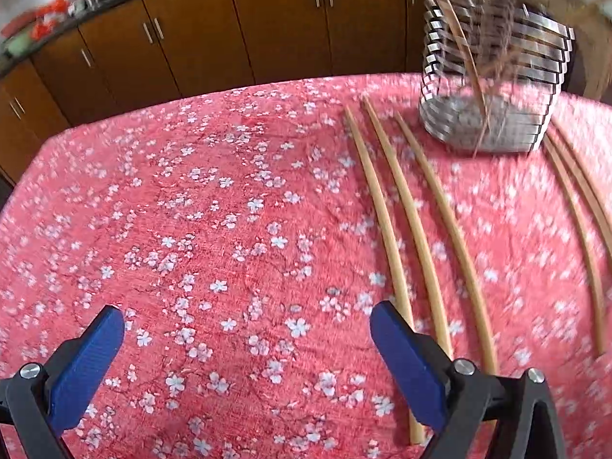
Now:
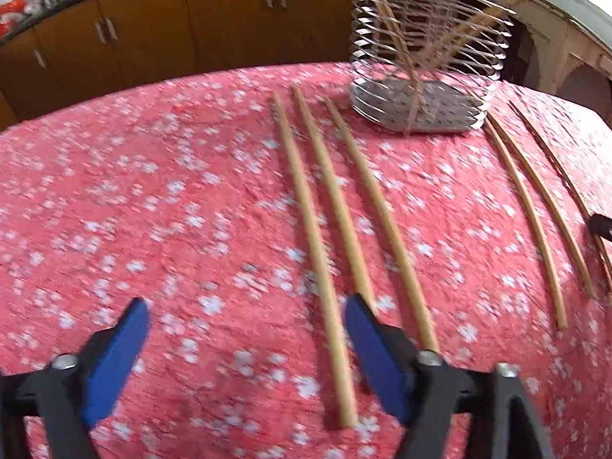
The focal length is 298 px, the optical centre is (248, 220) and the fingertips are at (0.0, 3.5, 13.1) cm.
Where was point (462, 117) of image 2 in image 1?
[524, 138]
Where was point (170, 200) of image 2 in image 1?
[249, 218]
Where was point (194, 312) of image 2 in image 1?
[280, 334]
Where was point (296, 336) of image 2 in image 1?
[375, 358]
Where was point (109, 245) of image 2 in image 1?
[188, 262]
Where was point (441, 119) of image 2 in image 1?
[505, 139]
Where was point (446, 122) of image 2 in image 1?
[509, 142]
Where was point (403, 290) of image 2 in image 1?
[472, 316]
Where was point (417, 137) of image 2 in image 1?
[484, 158]
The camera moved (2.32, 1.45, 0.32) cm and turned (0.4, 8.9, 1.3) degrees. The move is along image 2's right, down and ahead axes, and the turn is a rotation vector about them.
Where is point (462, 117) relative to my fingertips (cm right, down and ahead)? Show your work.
Same point in image 1: (524, 138)
Lens distortion: too large to triangulate
Estimated depth: about 21.5 cm
Right of the camera: about 20.3 cm
Down from the camera: about -9.7 cm
Offset = (right, down, depth) - fingertips = (20.3, -9.7, 21.5) - (0.0, 3.5, 13.1) = (20.3, -13.2, 8.4) cm
Between the fingers? no
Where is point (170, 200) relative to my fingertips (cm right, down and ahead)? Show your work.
Same point in image 1: (249, 218)
Lens distortion: too large to triangulate
Estimated depth: about 20.1 cm
Right of the camera = (x - centre x) * depth / focal length = (170 - 248) * 20.1 / 298 = -5.3 cm
Down from the camera = (y - centre y) * depth / focal length = (200 - 220) * 20.1 / 298 = -1.3 cm
Offset = (right, down, depth) - fingertips = (-5.3, -1.3, 20.1) - (0.0, 3.5, 13.1) = (-5.3, -4.8, 7.0) cm
Between the fingers? no
